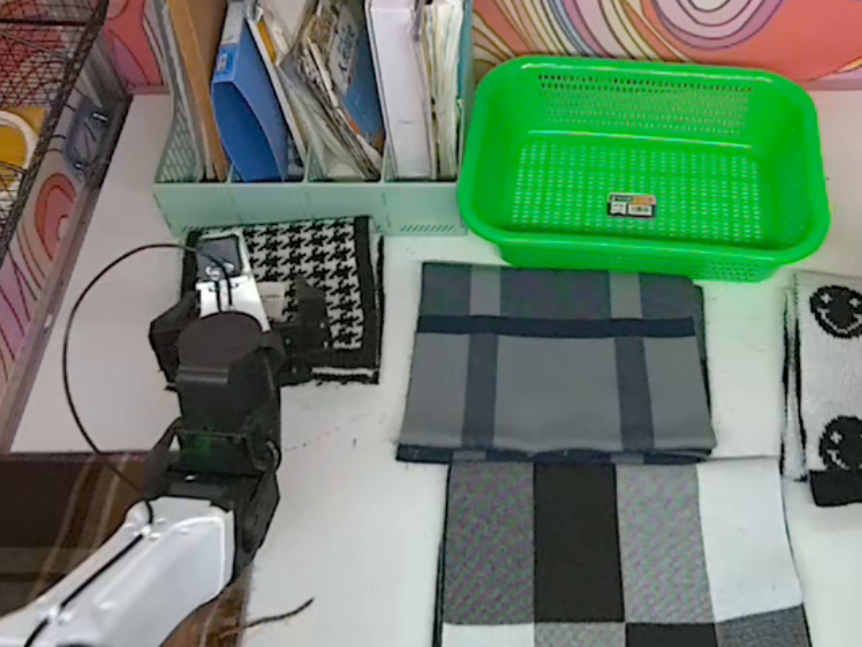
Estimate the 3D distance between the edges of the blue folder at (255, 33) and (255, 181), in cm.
15.9
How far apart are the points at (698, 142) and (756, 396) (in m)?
0.330
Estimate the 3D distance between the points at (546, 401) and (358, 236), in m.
0.259
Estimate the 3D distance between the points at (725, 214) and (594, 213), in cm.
14.6
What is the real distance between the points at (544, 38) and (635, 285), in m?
0.355
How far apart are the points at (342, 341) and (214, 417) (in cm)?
29.5
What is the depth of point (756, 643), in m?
0.802
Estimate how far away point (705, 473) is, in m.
0.881
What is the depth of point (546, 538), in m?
0.863
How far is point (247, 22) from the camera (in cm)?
94.6
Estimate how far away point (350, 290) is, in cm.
99.7
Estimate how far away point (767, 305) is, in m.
1.028
